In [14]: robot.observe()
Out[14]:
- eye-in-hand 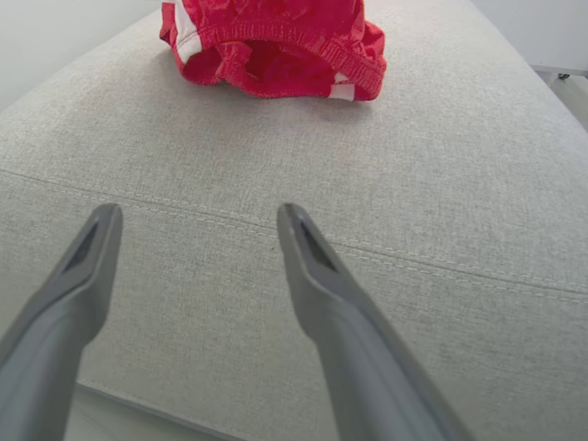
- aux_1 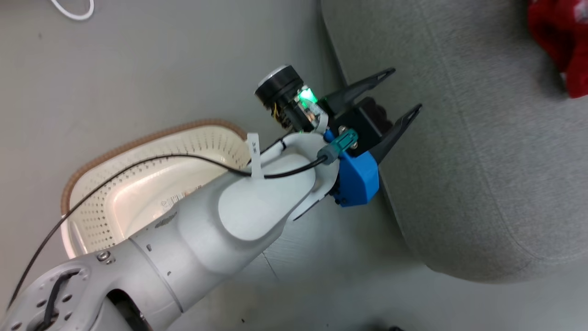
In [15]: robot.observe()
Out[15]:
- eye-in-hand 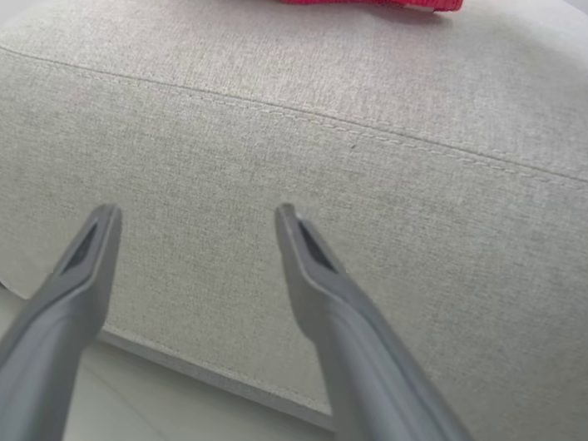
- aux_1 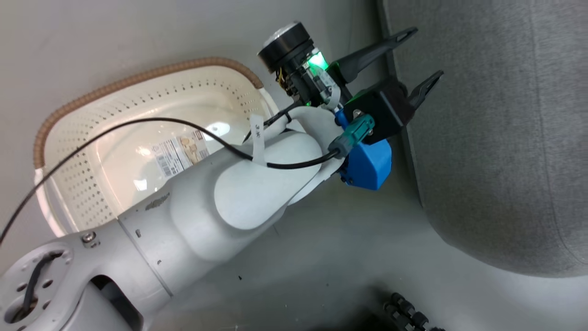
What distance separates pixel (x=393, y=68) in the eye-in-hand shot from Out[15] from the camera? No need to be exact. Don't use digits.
nine inches

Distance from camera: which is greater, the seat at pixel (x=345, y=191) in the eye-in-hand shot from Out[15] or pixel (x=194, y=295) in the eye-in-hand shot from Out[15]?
pixel (x=194, y=295) in the eye-in-hand shot from Out[15]

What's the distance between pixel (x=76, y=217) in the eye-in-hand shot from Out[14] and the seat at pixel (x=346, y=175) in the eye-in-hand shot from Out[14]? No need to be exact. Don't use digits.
seven inches

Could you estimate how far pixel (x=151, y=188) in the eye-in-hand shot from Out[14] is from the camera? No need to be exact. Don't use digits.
ten inches

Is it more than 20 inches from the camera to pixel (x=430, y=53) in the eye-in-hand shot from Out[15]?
no

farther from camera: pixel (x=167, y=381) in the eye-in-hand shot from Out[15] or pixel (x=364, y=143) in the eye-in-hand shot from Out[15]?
pixel (x=167, y=381) in the eye-in-hand shot from Out[15]

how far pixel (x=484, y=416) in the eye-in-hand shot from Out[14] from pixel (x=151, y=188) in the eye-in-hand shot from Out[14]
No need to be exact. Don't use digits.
ten inches

